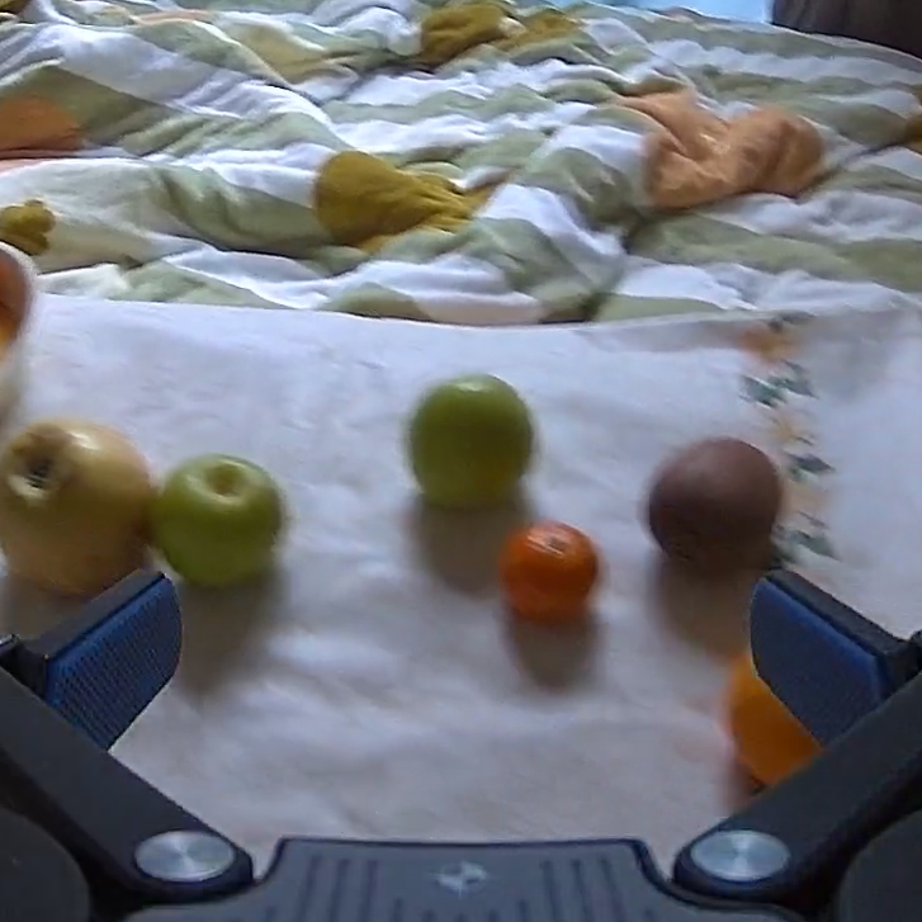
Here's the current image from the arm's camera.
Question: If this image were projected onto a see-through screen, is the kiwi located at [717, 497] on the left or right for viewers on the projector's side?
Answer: right

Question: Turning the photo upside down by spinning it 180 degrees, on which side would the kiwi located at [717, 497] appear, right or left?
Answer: left

